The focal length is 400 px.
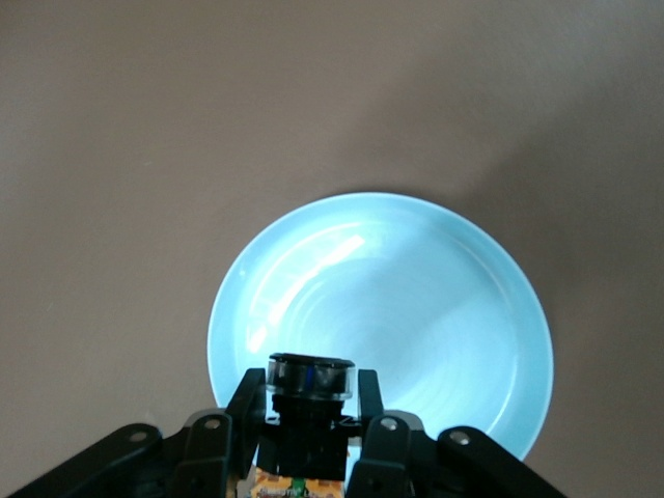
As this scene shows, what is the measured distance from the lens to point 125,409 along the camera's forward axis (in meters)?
0.27

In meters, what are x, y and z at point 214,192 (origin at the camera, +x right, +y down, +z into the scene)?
(-0.072, -0.036, 0.238)

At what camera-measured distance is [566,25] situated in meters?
0.20

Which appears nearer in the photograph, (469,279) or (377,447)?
(377,447)

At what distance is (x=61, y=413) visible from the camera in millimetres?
277

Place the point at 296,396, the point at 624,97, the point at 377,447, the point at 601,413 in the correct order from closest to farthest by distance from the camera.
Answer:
the point at 377,447 < the point at 296,396 < the point at 624,97 < the point at 601,413

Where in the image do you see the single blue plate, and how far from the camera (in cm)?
(415, 311), 21.9 cm

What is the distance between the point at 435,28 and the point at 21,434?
1.240 ft

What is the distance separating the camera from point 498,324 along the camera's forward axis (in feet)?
0.69

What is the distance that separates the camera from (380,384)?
228mm

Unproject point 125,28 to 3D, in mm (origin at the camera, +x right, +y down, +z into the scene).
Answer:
(-124, -133, 235)

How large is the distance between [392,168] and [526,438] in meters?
0.16

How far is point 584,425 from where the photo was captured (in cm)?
21.9

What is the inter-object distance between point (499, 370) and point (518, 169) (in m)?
0.11

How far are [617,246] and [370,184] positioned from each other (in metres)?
0.13

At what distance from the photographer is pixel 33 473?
0.945 feet

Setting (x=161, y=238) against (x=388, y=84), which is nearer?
(x=388, y=84)

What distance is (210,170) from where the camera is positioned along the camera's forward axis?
0.778 ft
